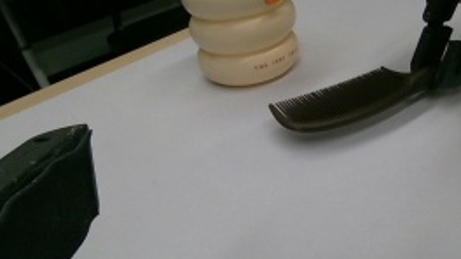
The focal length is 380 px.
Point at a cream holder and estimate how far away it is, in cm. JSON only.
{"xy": [234, 0], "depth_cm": 31.2}
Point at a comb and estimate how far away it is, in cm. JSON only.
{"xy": [364, 97], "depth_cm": 28.4}
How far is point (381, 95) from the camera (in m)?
0.28
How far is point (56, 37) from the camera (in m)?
1.53
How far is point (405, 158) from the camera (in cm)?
24.9
